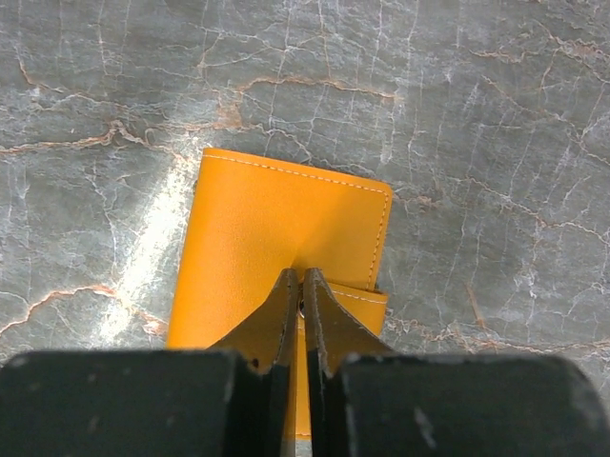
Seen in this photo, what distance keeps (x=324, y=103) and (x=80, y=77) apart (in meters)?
0.098

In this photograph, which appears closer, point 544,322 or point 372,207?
point 372,207

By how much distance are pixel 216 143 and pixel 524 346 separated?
15.7 centimetres

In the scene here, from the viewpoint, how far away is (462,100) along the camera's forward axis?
16.9 centimetres

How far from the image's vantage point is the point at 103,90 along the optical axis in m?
0.164

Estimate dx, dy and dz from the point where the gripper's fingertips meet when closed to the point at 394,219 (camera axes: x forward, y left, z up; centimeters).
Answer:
(2.2, -3.8, 2.1)

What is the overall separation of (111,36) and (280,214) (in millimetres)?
98

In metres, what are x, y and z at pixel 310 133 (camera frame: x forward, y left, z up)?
(0.168, -0.002, 0.039)

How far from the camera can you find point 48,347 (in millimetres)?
171

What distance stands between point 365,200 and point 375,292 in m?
0.036

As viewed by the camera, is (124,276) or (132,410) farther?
(124,276)

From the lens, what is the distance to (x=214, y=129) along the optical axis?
16.7 centimetres

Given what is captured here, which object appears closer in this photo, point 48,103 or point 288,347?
point 288,347

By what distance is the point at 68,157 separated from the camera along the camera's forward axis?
0.166 m

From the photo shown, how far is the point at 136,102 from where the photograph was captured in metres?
0.165

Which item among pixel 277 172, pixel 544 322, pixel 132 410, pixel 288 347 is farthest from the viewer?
pixel 544 322

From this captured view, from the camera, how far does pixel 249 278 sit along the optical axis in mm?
157

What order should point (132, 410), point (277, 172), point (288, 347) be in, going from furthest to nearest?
point (277, 172), point (288, 347), point (132, 410)

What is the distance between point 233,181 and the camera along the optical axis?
0.155 metres

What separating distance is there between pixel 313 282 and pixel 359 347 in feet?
0.156

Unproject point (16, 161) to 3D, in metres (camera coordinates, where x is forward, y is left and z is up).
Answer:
(0.165, 0.116, 0.027)

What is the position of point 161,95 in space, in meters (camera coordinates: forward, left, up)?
(0.165, 0.058, 0.053)

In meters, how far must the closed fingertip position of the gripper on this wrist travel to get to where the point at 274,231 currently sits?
0.021

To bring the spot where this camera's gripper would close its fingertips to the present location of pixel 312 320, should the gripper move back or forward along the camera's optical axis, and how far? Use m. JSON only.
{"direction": "back", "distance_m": 0.054}

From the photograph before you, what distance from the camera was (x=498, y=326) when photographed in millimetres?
176

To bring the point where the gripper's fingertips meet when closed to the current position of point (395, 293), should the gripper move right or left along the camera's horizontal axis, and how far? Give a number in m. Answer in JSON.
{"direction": "right", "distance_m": 0.039}

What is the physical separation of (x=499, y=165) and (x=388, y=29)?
2.85 inches
